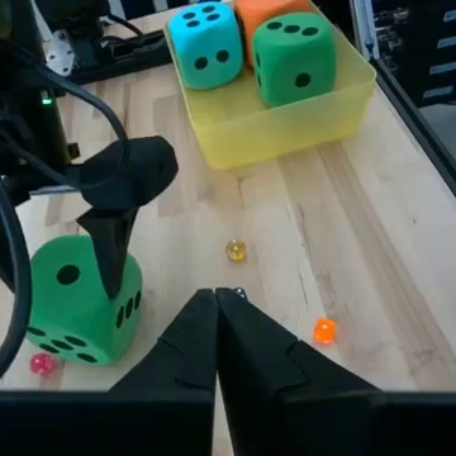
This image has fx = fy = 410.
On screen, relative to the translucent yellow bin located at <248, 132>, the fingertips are lower.
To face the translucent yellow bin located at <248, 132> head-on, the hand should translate 60 mm to the right and 9 mm up.
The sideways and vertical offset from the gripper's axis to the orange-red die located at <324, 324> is 100 mm to the right and 117 mm down.
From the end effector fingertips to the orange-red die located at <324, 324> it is 230 mm.
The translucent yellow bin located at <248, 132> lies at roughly 415 mm from the camera.
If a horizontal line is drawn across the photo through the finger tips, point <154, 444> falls below it.
